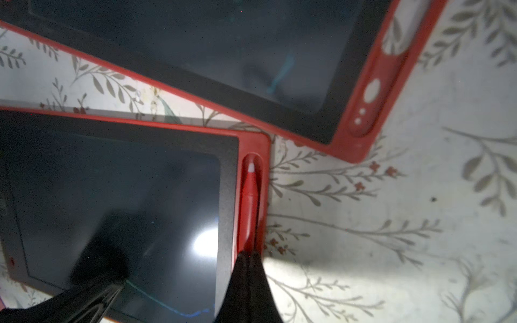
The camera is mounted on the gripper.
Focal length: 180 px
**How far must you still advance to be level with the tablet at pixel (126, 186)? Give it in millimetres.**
About 29 mm.

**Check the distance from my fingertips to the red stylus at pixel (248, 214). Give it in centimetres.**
2.5 cm in a straight line.

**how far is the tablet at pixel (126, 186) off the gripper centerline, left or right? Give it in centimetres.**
7.6 cm left, more or less.

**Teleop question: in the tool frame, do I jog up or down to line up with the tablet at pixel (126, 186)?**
The gripper should go up.

